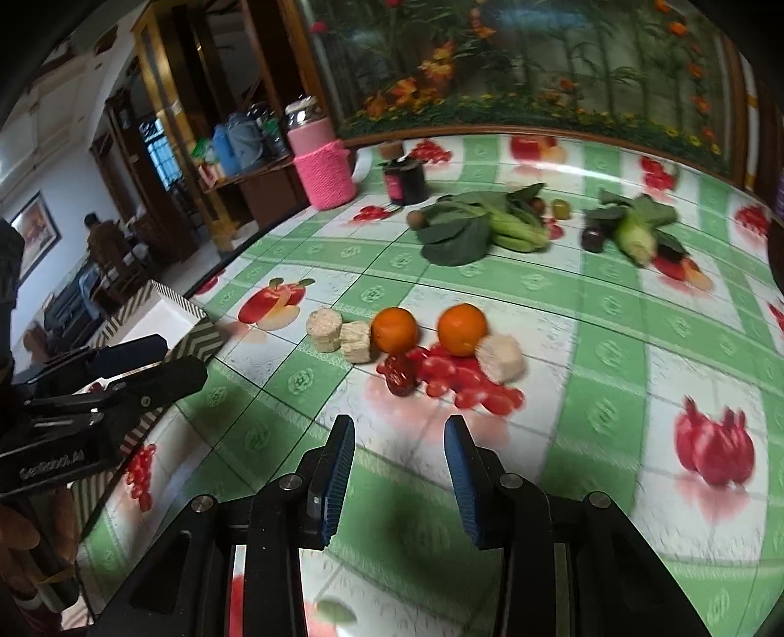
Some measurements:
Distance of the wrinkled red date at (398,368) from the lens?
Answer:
About 7.0 inches
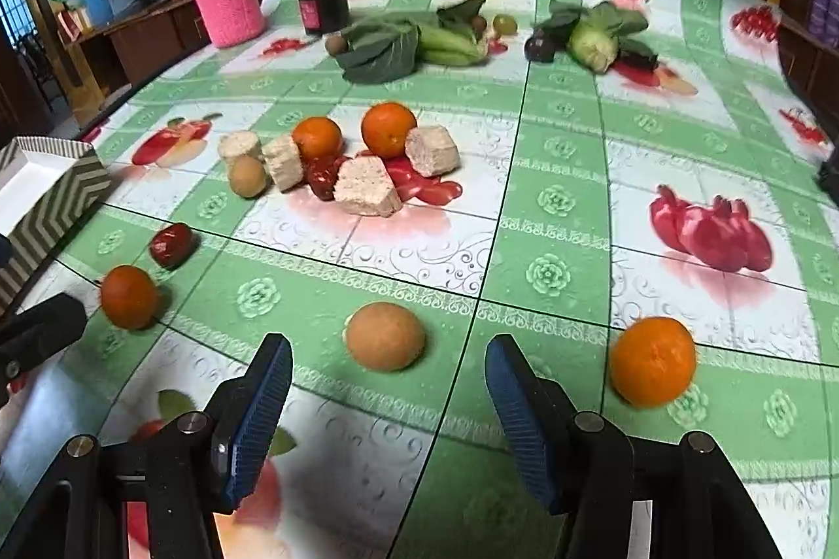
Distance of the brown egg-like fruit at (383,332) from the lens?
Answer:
About 5.4 inches
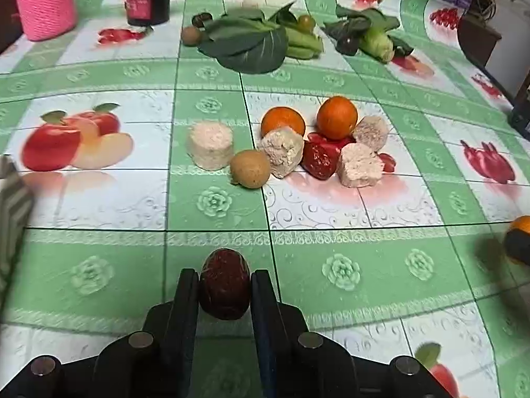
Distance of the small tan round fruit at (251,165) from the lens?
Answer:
About 7.4 inches
